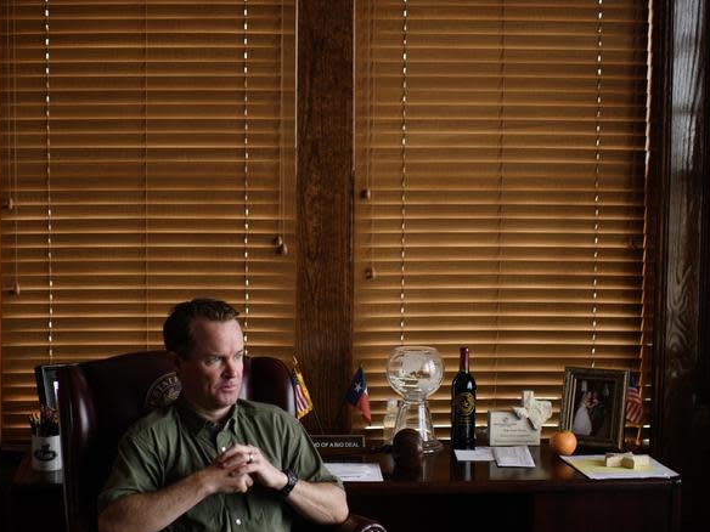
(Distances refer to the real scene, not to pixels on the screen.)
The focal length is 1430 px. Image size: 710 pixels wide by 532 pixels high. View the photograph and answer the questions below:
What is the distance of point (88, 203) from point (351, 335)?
92 cm

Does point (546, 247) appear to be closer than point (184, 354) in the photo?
No

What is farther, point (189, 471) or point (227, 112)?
point (227, 112)

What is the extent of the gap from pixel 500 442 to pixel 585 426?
0.28 m

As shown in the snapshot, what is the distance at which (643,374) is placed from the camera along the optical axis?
4620 mm

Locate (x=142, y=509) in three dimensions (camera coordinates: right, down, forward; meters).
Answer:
(-0.49, 0.56, 3.26)

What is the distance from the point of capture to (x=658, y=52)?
458cm

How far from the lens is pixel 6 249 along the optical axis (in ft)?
14.5

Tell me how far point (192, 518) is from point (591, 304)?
1.73 m

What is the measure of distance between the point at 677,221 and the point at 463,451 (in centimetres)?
100

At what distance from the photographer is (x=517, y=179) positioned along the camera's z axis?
457 cm

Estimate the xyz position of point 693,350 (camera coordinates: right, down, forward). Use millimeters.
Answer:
(1062, 268, 4596)

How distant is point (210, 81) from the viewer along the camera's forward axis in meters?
4.45

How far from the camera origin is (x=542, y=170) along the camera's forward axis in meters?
4.59

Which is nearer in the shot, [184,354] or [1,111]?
[184,354]

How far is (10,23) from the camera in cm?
437

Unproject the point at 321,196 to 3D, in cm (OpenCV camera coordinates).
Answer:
(-11, -22, 448)

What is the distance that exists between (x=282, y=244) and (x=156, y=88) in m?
0.62

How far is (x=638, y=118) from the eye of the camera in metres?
4.61

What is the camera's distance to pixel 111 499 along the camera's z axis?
3292 mm

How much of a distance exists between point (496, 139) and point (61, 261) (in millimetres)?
1415
